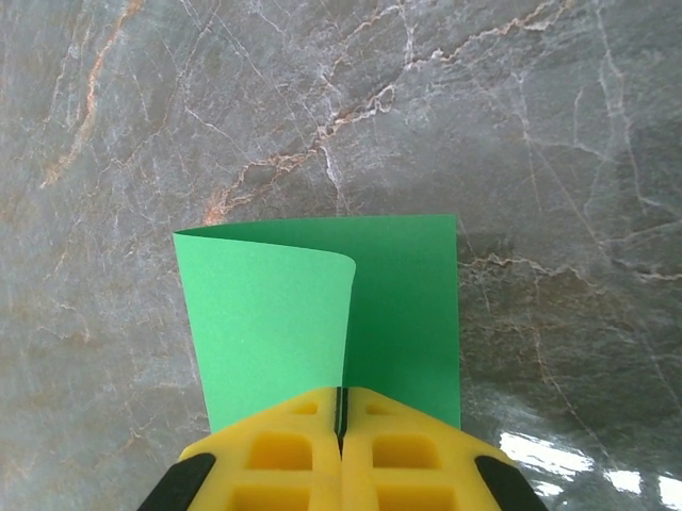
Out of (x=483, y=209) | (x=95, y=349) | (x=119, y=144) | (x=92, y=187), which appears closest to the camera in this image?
(x=483, y=209)

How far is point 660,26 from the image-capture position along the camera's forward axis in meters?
0.072

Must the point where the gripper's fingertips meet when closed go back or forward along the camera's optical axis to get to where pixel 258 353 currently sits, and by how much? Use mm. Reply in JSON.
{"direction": "forward", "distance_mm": 33}

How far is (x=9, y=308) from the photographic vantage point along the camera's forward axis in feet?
1.171

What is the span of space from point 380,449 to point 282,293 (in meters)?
0.058

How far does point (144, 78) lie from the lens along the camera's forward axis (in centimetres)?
17.5

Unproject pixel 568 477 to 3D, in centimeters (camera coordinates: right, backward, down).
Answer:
(5.0, -9.2, 5.0)

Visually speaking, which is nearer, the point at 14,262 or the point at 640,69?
the point at 640,69

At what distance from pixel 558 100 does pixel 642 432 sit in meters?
0.069

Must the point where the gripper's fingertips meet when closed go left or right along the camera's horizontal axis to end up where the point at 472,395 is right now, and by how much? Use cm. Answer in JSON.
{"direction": "right", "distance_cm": 3.1}

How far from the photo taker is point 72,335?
0.888ft

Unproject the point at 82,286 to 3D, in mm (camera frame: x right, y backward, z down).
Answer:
(-158, -249, 21)

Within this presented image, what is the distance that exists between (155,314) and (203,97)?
0.105 meters

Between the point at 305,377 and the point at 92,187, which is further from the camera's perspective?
the point at 92,187

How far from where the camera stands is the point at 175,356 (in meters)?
0.191

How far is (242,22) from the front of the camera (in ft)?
0.444

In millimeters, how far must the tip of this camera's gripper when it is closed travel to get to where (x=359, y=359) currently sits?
16

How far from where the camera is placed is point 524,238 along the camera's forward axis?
0.299 ft

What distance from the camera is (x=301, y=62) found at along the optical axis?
0.402ft

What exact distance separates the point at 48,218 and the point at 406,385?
27.2 centimetres

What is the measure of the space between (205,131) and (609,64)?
12.9 centimetres

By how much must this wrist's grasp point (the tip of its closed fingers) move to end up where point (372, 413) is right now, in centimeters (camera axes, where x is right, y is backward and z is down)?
(0.5, 1.4, -0.4)

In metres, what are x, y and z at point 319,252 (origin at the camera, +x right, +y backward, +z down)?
(-0.007, -0.108, 0.000)

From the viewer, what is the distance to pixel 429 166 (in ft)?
0.336

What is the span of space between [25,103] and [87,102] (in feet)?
0.311

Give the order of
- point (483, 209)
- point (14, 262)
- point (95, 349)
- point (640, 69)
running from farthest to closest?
1. point (14, 262)
2. point (95, 349)
3. point (483, 209)
4. point (640, 69)

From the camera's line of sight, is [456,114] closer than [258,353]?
Yes
